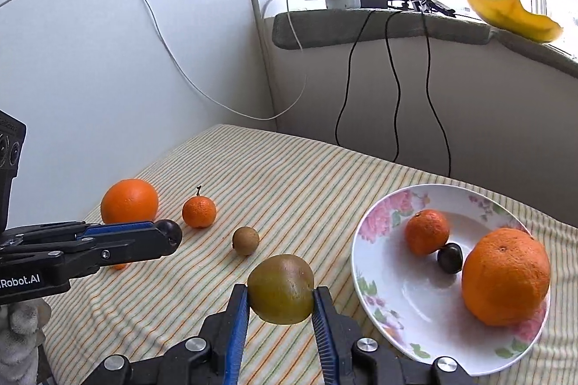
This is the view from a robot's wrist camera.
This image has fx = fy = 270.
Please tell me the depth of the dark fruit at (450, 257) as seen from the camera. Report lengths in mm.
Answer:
179
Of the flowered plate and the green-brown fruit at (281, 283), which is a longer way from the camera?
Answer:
flowered plate
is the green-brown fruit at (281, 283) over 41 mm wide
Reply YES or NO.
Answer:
NO
